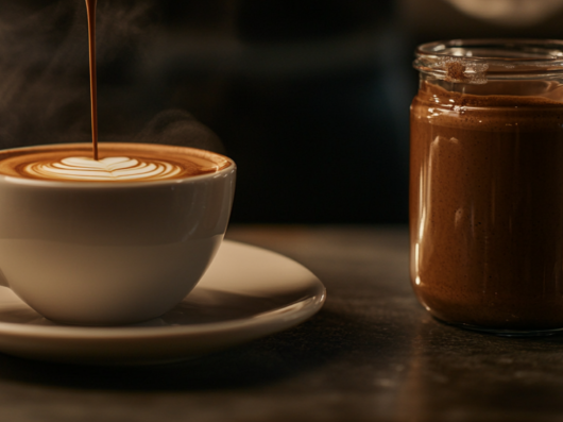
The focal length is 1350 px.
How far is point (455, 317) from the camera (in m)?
0.496
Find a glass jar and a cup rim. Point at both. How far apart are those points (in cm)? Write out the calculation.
Glass jar: pixel (511, 183), depth ≈ 47.3 cm
Cup rim: pixel (94, 184), depth ≈ 46.3 cm
Difference across the image ≈ 14.7 cm
Depth difference = 47.3 − 46.3 = 1.0 cm
Total distance = √(difference across the image² + depth difference²) = √(14.7² + 1.0²) = 14.7 cm
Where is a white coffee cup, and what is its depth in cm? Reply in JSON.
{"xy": [87, 236], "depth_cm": 46.6}
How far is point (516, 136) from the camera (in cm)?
47.1
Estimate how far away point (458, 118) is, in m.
0.482
